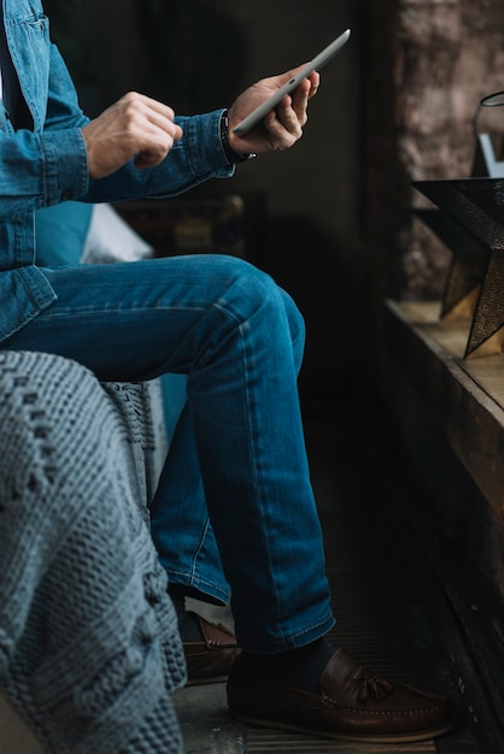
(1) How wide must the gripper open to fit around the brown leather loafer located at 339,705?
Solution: 0.11 meters
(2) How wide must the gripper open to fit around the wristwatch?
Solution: 0.04 meters
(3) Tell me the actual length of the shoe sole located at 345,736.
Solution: 0.29 meters
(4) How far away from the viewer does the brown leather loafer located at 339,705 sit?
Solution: 1.97 meters
